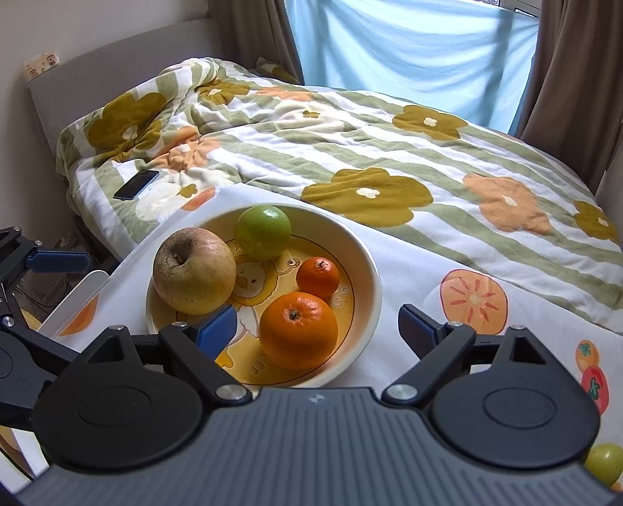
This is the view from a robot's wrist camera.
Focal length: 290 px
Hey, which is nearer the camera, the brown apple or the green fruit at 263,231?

The brown apple.

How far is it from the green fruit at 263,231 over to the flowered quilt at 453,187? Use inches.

Approx. 23.6 inches.

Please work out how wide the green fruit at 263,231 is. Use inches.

Approx. 2.0 inches.

